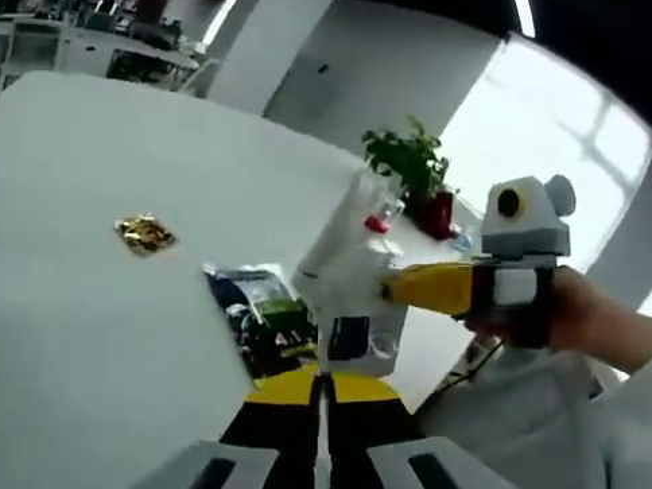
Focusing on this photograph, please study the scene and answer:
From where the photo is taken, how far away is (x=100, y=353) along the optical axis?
16.7 cm

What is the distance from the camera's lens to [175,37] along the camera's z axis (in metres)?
2.382

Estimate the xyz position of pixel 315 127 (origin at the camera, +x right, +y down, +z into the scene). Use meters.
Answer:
(-0.110, -1.376, 3.161)

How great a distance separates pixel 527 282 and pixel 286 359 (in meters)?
0.235

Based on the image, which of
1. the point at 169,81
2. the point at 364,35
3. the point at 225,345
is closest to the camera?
the point at 225,345

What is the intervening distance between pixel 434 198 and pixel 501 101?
5.964 ft

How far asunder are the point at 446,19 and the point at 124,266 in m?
3.416

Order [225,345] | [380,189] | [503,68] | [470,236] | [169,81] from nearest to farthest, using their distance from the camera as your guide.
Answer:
[225,345] → [380,189] → [470,236] → [503,68] → [169,81]

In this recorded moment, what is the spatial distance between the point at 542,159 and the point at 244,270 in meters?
2.532

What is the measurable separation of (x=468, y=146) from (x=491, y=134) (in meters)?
0.253

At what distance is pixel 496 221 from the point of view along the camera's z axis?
209mm

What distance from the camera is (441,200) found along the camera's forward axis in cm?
108.7

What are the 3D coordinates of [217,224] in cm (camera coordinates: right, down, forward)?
(-16.1, -3.0, 40.3)

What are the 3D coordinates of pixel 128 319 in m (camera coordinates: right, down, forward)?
(-0.180, 0.070, 0.209)

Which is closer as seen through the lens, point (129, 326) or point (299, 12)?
point (129, 326)

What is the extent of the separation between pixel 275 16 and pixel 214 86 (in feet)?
3.143

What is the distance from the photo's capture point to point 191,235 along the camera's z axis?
13.87 inches

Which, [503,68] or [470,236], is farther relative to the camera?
[503,68]

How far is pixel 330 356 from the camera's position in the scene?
0.135 meters

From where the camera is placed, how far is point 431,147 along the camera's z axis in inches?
41.97

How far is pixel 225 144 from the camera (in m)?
0.682

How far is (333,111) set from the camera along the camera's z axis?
3.004m

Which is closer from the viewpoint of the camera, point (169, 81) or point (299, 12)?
point (299, 12)
